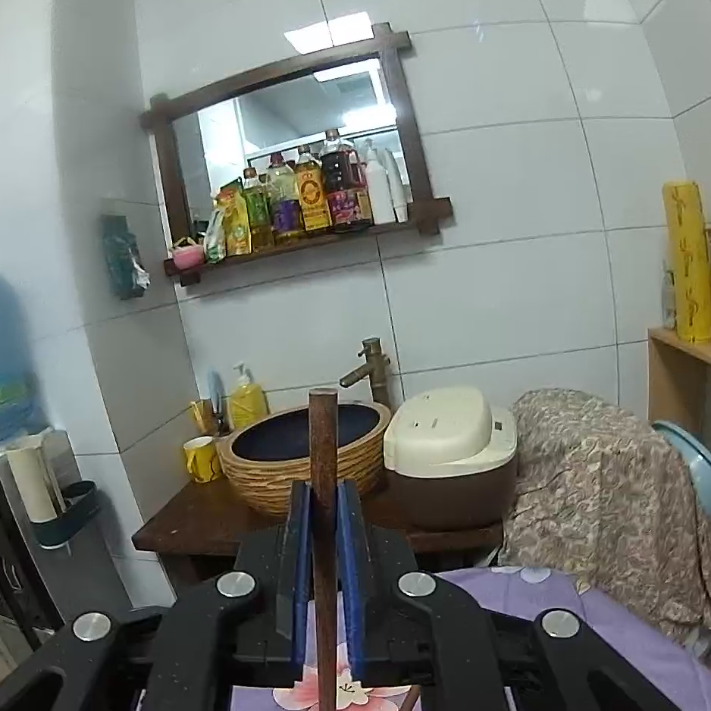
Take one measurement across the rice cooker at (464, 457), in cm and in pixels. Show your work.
True size ≈ 22.5 cm
Edge pixels: (384, 463), (516, 454)
Size in pixels = √((516 − 384)² + (463 − 454)²) = 132 px
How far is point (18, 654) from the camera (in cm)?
91.3
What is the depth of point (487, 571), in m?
0.601
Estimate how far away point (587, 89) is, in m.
0.894
